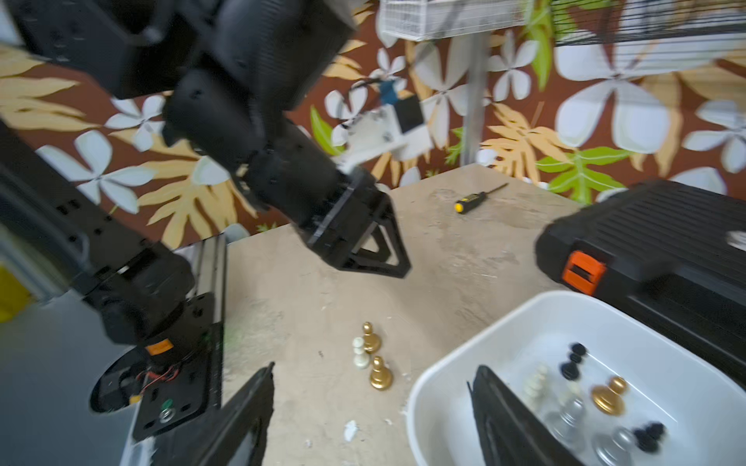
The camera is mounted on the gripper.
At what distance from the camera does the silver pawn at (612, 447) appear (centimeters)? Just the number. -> 22.1
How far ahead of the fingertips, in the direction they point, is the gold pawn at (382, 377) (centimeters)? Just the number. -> 13.3
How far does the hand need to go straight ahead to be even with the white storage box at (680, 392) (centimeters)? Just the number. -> 8.9
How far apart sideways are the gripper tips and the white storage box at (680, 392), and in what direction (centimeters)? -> 27.4 to the right
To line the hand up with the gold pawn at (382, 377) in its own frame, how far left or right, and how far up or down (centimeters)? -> 1.1 to the right; 18.0 down
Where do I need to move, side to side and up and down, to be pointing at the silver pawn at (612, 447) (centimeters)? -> 20.3 to the right; 16.4 down
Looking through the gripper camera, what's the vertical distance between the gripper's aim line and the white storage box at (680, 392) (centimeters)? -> 13.6 down
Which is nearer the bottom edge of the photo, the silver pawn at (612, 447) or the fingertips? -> the silver pawn at (612, 447)
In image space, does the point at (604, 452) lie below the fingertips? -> yes
